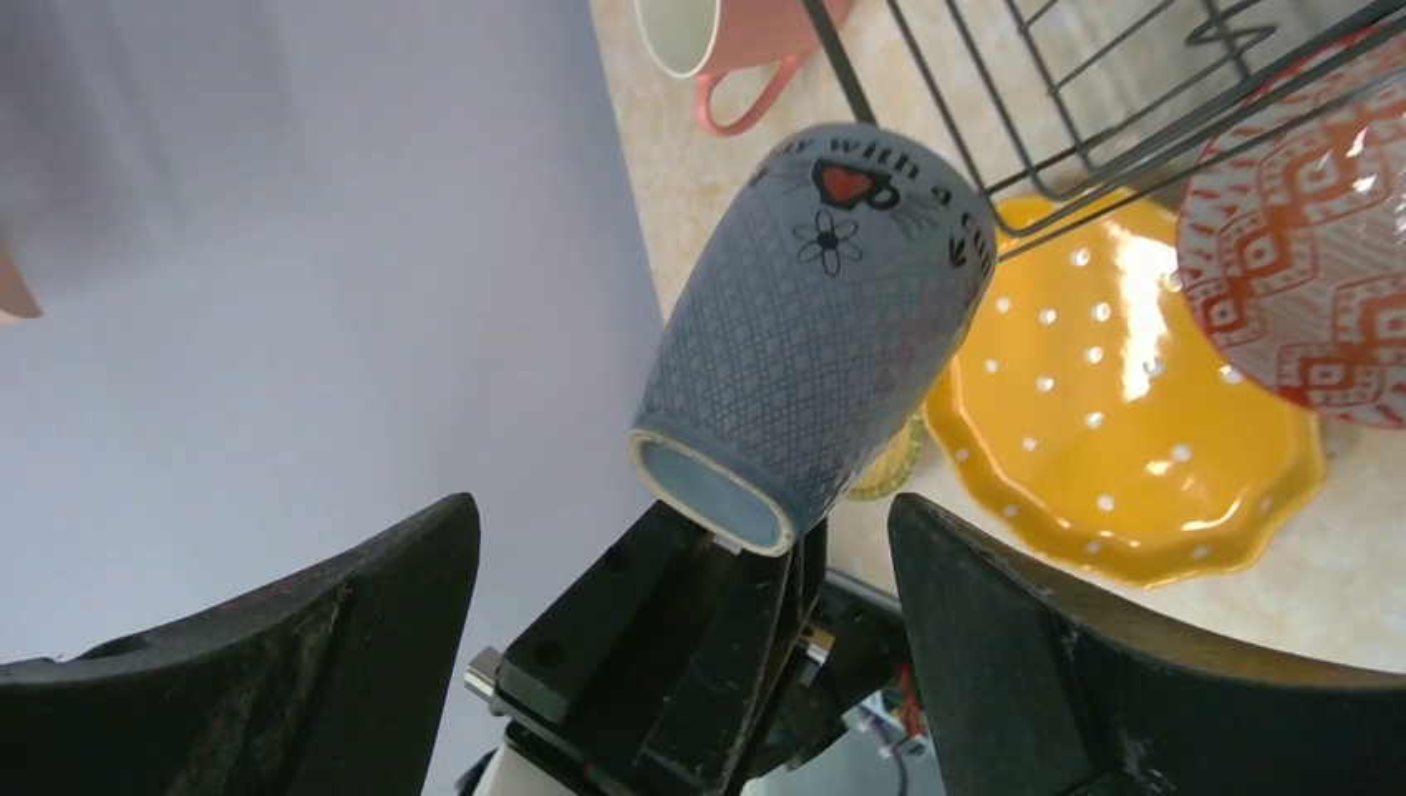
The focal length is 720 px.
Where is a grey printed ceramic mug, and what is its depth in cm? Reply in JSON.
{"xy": [841, 272], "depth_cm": 14.8}
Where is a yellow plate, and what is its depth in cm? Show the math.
Pixel: (1139, 460)
Edges: (1005, 261), (1224, 571)
Size in the image = √((1224 - 1005)² + (571 - 261)²) = 380 px
True size ≈ 17.1 cm
Distance = focal length · true size / size in the image = 720 · 17.1 / 380 = 32.4 cm
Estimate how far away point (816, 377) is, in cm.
14.4
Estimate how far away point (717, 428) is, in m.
0.14
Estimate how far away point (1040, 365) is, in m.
0.37
